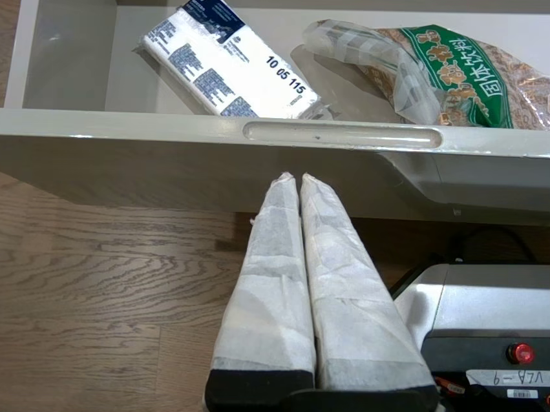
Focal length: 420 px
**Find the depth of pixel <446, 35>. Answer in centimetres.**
45.3 centimetres

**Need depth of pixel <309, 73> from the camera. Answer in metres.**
0.516 metres

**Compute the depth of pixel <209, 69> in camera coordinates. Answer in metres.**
0.465 metres

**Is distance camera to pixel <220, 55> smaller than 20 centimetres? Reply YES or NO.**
NO

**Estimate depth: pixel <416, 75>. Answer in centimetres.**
38.1 centimetres

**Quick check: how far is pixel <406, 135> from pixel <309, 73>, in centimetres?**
27.8 centimetres

